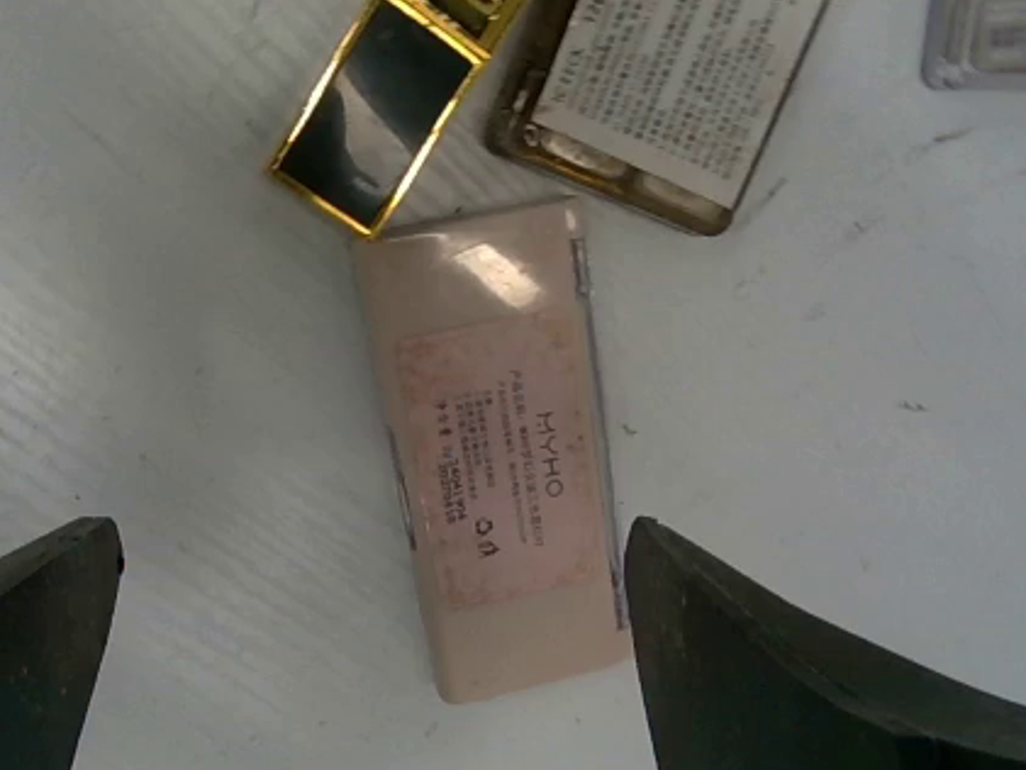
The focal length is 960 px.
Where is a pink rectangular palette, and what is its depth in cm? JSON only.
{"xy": [495, 454], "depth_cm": 19.7}
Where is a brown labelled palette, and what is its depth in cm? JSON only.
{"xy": [703, 20], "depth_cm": 17.7}
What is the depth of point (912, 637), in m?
0.241
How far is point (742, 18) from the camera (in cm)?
17.9
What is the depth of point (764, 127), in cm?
18.5
